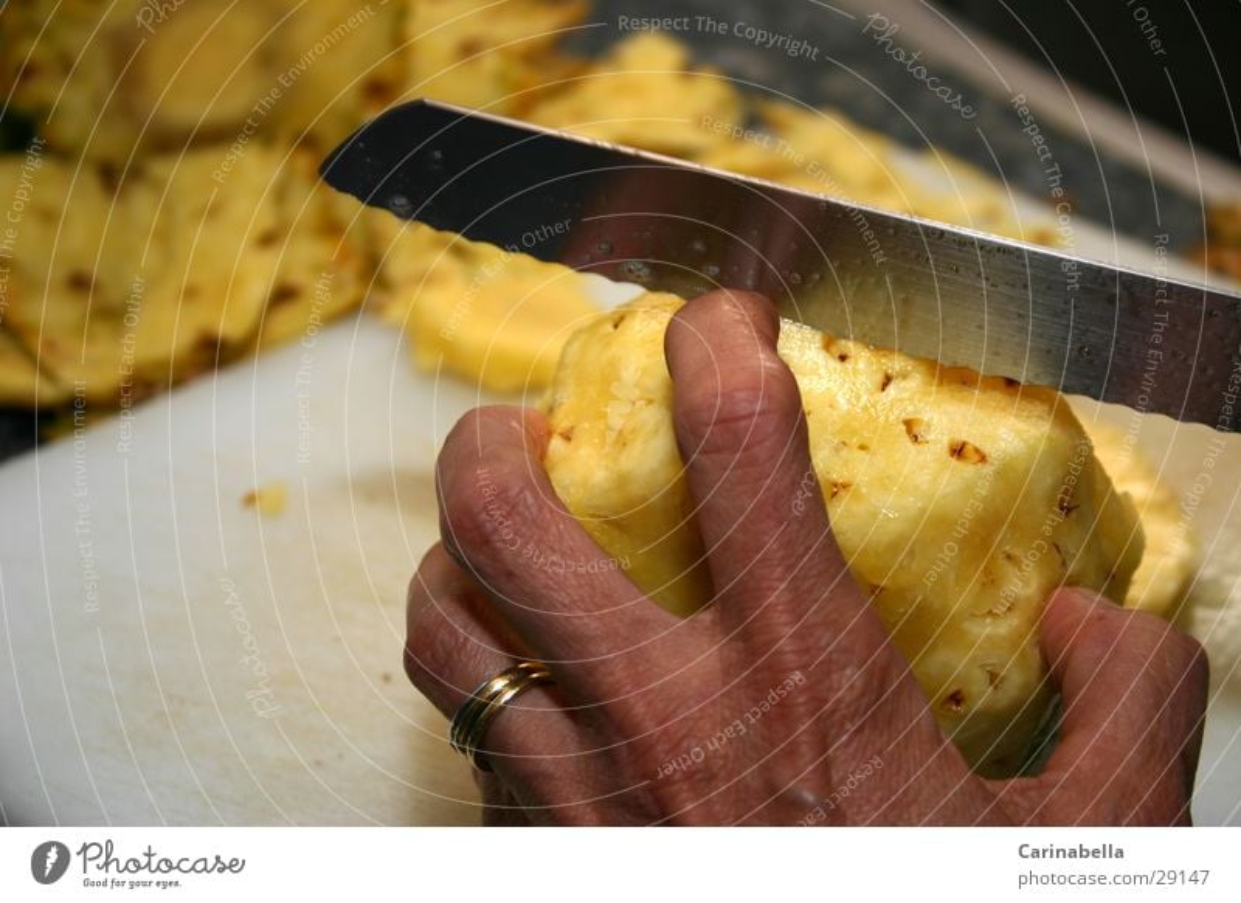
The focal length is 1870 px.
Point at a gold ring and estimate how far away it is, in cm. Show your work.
Position in the image: (490, 708)
Edges: (455, 748), (534, 661)
Span in pixels = √((534 - 455)² + (748 - 661)²) = 118 px
Physical span ≈ 2.2 cm
Distance = focal length · physical span / span in pixels = 1870 · 2.2 / 118 = 34.9 cm
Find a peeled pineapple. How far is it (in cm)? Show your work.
Position in the image: (891, 495)
Edges: (556, 388), (1123, 593)
Span in pixels = √((1123 - 556)² + (593 - 388)²) = 603 px
Physical span ≈ 11.1 cm
Distance = focal length · physical span / span in pixels = 1870 · 11.1 / 603 = 34.4 cm
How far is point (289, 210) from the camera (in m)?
0.438
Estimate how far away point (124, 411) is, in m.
0.421
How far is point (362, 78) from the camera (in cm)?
44.0
